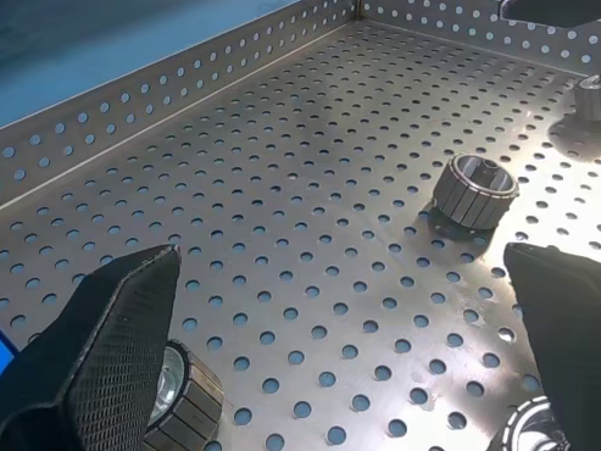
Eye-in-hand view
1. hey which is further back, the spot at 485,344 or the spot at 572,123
the spot at 572,123
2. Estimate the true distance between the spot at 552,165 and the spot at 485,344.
0.148 metres
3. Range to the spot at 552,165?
0.295 metres
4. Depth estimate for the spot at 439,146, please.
0.311 metres
